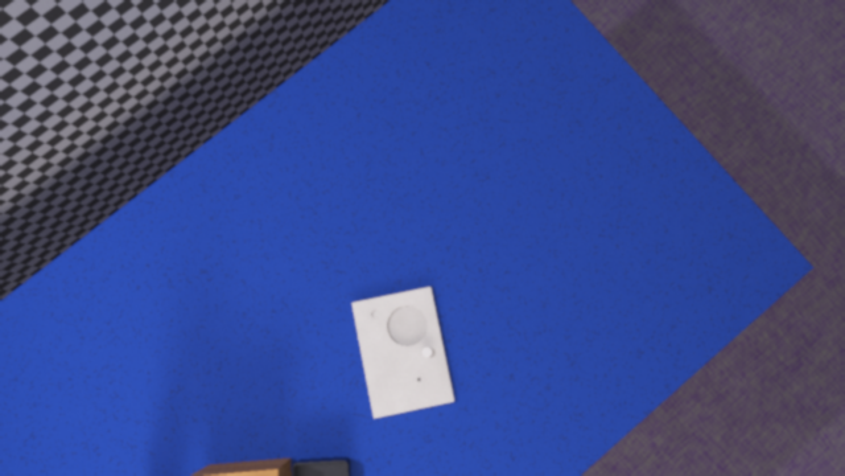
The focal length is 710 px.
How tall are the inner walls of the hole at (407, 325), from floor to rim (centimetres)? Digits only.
0.4
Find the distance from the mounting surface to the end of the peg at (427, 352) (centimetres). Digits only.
0.8
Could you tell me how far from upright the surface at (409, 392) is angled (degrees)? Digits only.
90
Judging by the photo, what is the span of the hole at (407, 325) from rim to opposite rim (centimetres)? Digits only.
5.2
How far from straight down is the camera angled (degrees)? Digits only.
9
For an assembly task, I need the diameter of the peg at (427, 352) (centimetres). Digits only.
1.2
